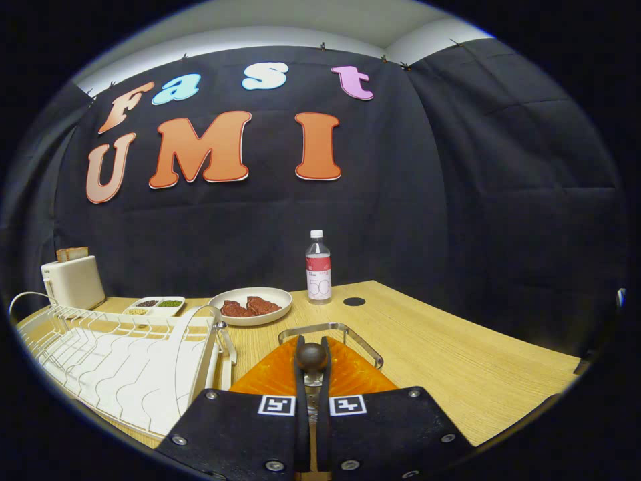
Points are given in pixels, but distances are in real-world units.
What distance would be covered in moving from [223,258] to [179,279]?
17.0 centimetres

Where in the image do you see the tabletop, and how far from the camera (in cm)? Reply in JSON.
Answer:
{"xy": [445, 347], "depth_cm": 24.2}

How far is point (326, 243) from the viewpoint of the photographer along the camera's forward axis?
0.691m

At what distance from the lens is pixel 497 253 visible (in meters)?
0.561

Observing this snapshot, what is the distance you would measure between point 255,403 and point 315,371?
4.4cm

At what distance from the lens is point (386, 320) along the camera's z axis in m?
0.378

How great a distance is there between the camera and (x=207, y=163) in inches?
22.85

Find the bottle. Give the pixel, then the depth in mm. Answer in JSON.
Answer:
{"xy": [318, 267], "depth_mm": 480}

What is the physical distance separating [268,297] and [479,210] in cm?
76.1

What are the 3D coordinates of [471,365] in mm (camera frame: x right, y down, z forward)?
(194, 176, 180)

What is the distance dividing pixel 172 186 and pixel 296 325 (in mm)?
593

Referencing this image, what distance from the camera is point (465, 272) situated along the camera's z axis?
2.244ft

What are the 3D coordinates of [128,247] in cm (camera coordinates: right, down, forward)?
(-63.6, 1.7, 51.9)

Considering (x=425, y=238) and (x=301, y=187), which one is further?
(x=425, y=238)

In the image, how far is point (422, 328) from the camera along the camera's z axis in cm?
32.2

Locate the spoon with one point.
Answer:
(312, 361)

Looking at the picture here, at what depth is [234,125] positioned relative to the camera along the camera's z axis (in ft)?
1.935

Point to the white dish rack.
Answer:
(132,361)

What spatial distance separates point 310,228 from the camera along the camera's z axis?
26.60 inches
